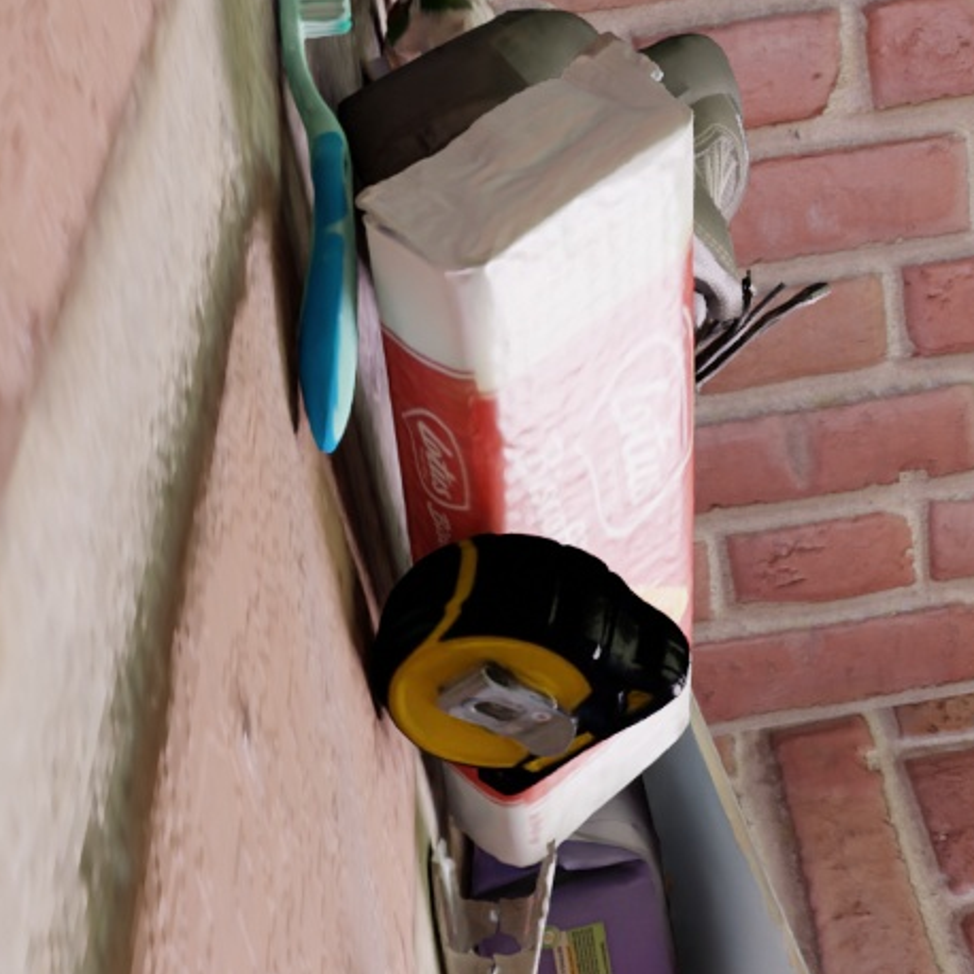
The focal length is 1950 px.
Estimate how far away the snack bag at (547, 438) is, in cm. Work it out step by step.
Edges: (516, 91), (616, 796)
True span: about 17.6 cm
Apparent span = sqrt((616 - 516)^2 + (796 - 91)^2) = 712 px
Depth = focal length * true span / apparent span = 1950 * 17.6 / 712 = 48.2 cm
